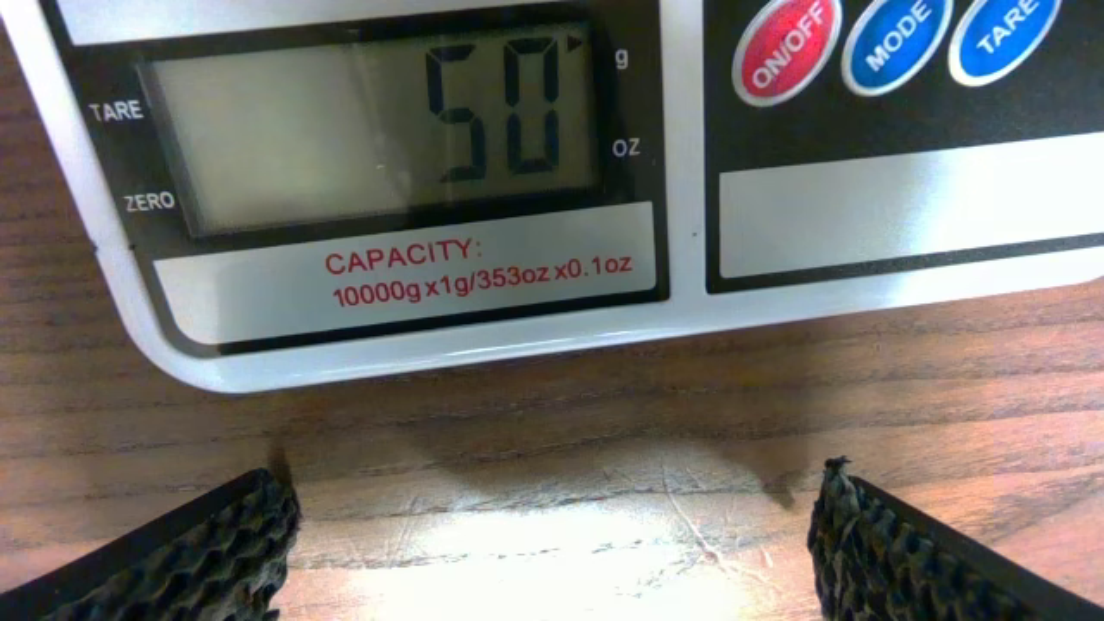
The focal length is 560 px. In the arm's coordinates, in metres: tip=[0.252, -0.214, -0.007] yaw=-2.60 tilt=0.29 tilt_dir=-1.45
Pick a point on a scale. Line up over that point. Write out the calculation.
Scale: pixel (432, 319)
Where the gripper would land: (545, 487)
Offset right in the picture ≈ -0.017 m
Offset up in the picture ≈ 0.035 m
Picture right, in the arm's axes = (cos(yaw), sin(yaw)) = (cos(-2.60), sin(-2.60)) = (-0.857, -0.516)
Picture up, in the arm's axes = (-sin(yaw), cos(yaw)) = (0.516, -0.857)
Move = offset right × picture right + offset up × picture up = -0.017 × (-0.857, -0.516) + 0.035 × (0.516, -0.857) = (0.033, -0.021) m
Target = tip + move = (0.252, -0.214) + (0.033, -0.021) = (0.285, -0.235) m
Distance to move = √(0.033² + (-0.021)²) = 0.039 m
Lined up before moving (within 0.02 m)? 0.039 ≥ 0.02, so no
